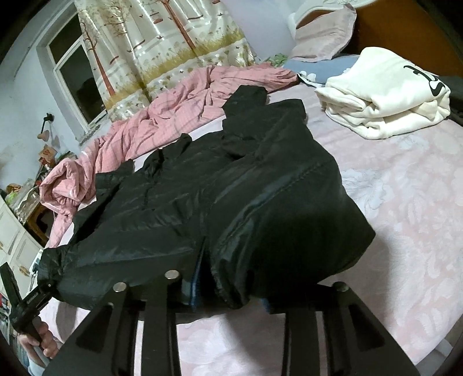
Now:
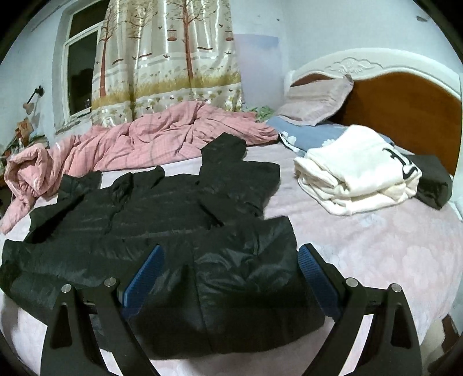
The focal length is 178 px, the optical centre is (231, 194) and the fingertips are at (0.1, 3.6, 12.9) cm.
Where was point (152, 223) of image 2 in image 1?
[185, 186]
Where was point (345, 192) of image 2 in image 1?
[375, 112]
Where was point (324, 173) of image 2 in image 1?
[348, 96]
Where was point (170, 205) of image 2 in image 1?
[201, 165]
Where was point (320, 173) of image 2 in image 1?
[344, 98]
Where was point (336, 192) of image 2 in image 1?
[367, 114]
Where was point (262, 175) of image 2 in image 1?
[285, 111]
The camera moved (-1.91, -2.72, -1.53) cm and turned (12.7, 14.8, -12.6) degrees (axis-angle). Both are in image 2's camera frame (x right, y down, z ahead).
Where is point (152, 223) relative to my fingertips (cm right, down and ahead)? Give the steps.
In image 1: (185, 186)
Lens distortion: too large to triangulate
Depth by eye ≈ 27.2 cm
Right of the camera ≈ -13.0 cm
Down from the camera ≈ 4.7 cm
Offset = (right, down, depth) − fingertips = (-13.0, 4.7, 27.2) − (0.1, 3.6, 12.9) = (-13.1, 1.1, 14.3) cm
Is that point where the fingertips would close? no
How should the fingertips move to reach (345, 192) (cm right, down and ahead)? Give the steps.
In image 1: (375, 112)
Lens distortion: too large to triangulate
Depth by eye ≈ 25.8 cm
Right of the camera ≈ 19.5 cm
Down from the camera ≈ -0.5 cm
Offset = (right, down, depth) − fingertips = (19.5, -0.5, 25.8) − (0.1, 3.6, 12.9) = (19.4, -4.1, 12.9) cm
Is that point where the fingertips would close? no
